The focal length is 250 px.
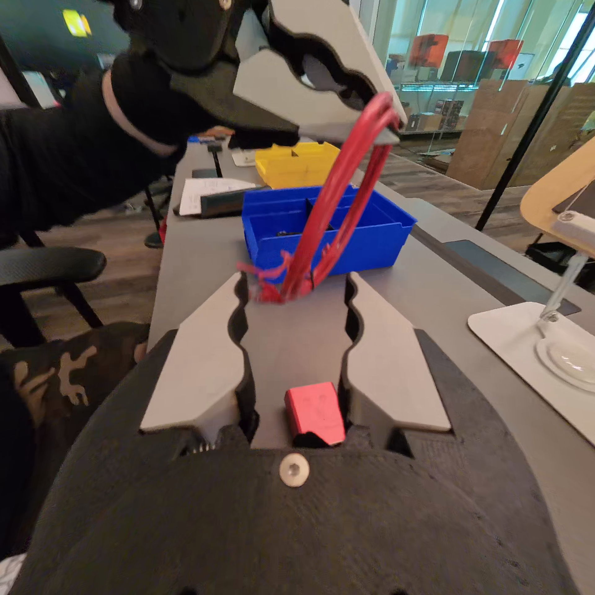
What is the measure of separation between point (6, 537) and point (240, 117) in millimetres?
368

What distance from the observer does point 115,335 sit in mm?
368

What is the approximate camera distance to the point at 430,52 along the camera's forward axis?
4088mm

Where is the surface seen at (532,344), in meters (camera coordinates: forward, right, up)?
(0.361, 0.340, -0.068)

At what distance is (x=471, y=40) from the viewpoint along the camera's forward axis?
415.8cm

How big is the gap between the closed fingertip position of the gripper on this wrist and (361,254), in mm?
339

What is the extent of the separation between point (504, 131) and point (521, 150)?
1.592 m

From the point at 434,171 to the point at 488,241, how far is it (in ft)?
11.272

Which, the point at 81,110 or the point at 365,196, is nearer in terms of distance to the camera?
the point at 365,196

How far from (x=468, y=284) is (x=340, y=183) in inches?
18.41

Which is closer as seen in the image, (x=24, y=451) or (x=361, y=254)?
(x=24, y=451)

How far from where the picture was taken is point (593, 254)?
0.267 m

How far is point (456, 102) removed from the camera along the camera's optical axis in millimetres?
4488

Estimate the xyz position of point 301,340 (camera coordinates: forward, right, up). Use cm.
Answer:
(36.6, 0.6, -6.3)

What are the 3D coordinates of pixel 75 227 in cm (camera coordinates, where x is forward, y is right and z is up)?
(204.9, -182.0, 57.4)

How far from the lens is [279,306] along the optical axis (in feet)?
1.368

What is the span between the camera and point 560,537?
0.697 ft

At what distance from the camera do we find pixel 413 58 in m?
4.121

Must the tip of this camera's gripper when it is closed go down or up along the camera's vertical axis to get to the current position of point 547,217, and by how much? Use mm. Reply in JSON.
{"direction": "up", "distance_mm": 84}

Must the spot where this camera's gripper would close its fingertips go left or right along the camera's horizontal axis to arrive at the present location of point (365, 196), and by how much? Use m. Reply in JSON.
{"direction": "right", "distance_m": 0.045}

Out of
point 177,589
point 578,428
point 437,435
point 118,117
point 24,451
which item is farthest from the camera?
point 578,428

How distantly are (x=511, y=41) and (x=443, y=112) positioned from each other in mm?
1172

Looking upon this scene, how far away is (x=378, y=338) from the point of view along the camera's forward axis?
87 millimetres

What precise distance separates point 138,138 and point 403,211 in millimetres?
420

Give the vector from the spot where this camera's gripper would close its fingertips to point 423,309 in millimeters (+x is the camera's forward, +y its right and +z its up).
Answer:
(267, 211, -34)

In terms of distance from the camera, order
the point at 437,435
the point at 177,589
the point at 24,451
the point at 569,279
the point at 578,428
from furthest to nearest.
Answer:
the point at 569,279, the point at 578,428, the point at 24,451, the point at 437,435, the point at 177,589

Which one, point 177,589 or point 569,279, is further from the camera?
point 569,279
